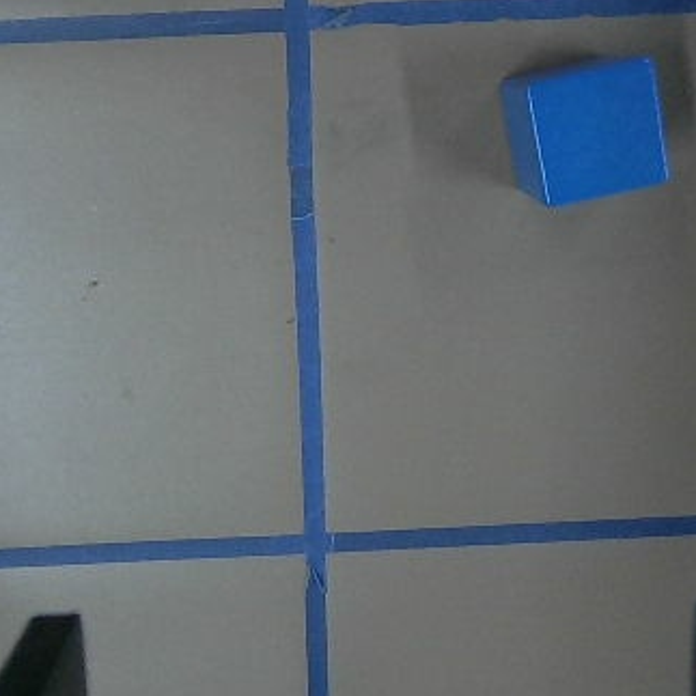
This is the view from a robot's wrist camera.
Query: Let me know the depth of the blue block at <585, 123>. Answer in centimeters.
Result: 38.2 centimeters, roughly.
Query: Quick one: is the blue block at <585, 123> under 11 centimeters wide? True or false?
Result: true
